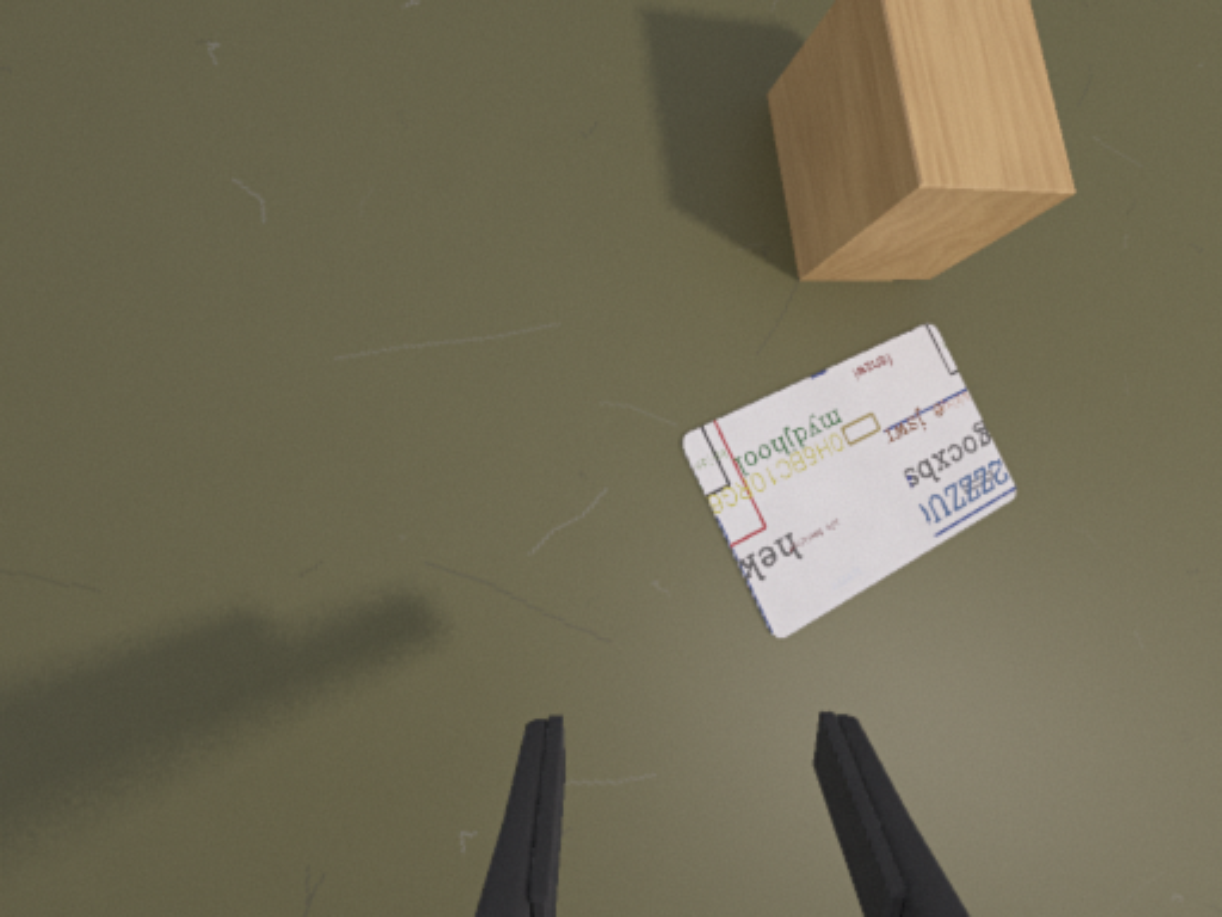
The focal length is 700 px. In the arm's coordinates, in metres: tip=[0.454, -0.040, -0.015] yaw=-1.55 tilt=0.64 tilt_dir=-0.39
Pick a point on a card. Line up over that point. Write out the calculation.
Card: at (848, 476)
Spot straight below the gripper: (587, 684)
Error right in the picture ≈ 0.070 m
Error up in the picture ≈ 0.048 m
Picture right, in the arm's axes = (cos(yaw), sin(yaw)) = (cos(-1.55), sin(-1.55)) = (0.021, -1.000)
Picture up, in the arm's axes = (-sin(yaw), cos(yaw)) = (1.000, 0.021)
Move = error right * picture right + error up * picture up = 0.070 * (0.021, -1.000) + 0.048 * (1.000, 0.021) = (0.049, -0.069) m
New position = tip + move = (0.454, -0.040) + (0.049, -0.069) = (0.503, -0.109) m
Distance to move = sqrt(0.049^2 + (-0.069)^2) = 0.085 m
Lined up before the move (within 0.02 m)? 0.085 >= 0.02, so no
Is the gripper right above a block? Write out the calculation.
Block: at (915, 137)
Spot straight below the gripper: (587, 684)
Error right in the picture ≈ 0.059 m
Error up in the picture ≈ 0.111 m
Picture right, in the arm's axes = (cos(yaw), sin(yaw)) = (cos(-1.55), sin(-1.55)) = (0.021, -1.000)
Picture up, in the arm's axes = (-sin(yaw), cos(yaw)) = (1.000, 0.021)
Move = error right * picture right + error up * picture up = 0.059 * (0.021, -1.000) + 0.111 * (1.000, 0.021) = (0.112, -0.057) m
New position = tip + move = (0.454, -0.040) + (0.112, -0.057) = (0.566, -0.097) m
Distance to move = sqrt(0.112^2 + (-0.057)^2) = 0.126 m
Lined up (within 0.02 m)? 0.126 >= 0.02, so no
